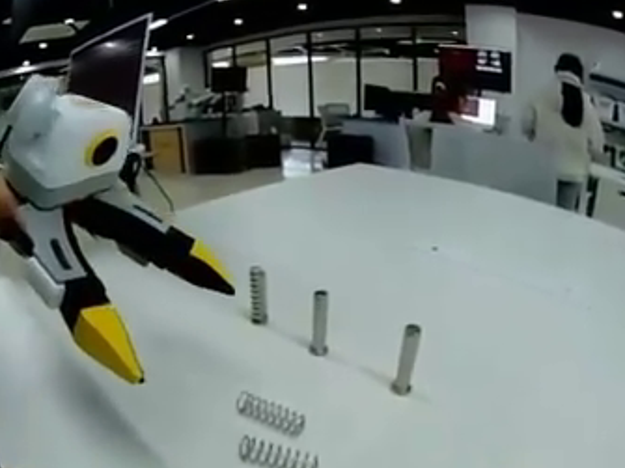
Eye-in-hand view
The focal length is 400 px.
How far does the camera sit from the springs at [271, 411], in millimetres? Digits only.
263
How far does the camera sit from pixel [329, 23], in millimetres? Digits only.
5677
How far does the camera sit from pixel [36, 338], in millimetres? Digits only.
338
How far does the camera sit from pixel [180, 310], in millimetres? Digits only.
404
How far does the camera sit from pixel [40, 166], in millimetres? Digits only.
194
